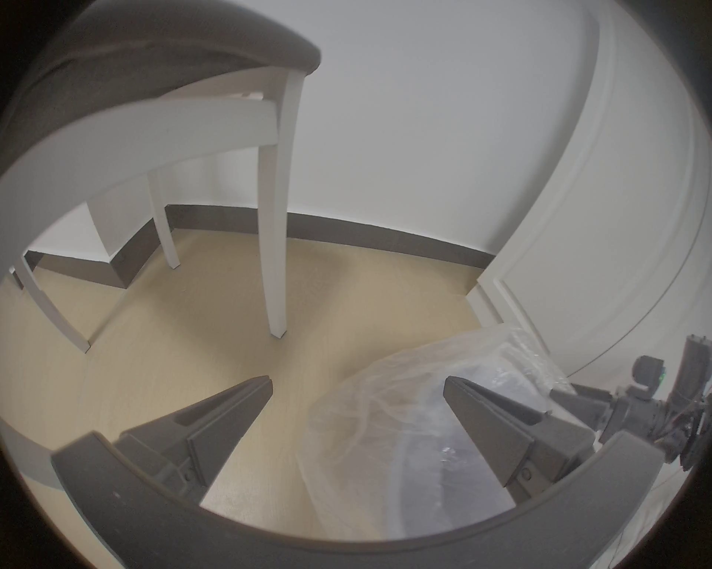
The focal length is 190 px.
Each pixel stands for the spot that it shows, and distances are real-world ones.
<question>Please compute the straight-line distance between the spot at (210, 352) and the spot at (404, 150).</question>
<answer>67.9cm.</answer>
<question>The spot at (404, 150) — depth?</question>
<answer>45.8cm.</answer>
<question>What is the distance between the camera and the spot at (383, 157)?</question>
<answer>47.0cm.</answer>
